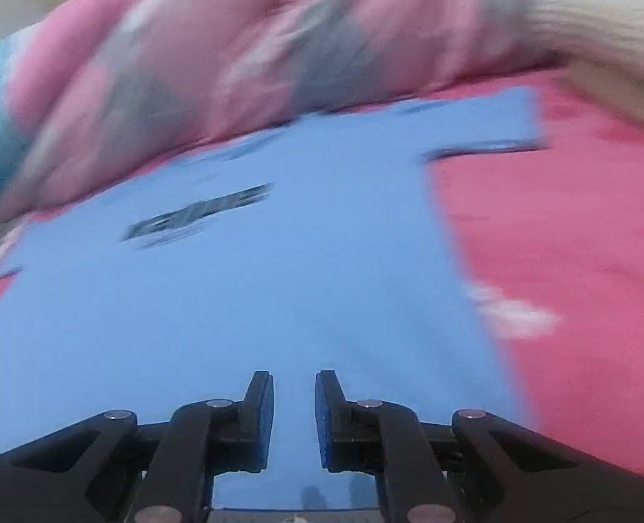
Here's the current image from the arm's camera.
Depth to the spot at pixel <582, 20>, please. (in cm)
Answer:
about 41.9 cm
please estimate depth for the spot at pixel <500, 276>
(in cm)
Answer:
about 26.9 cm
Tell me how far into the scene the spot at pixel <634, 139> sits, measured from the camera. (in cm)
Answer:
about 36.7 cm
Tell me the distance from the camera to the spot at pixel <632, 4>. (in cm)
Answer:
about 35.9 cm
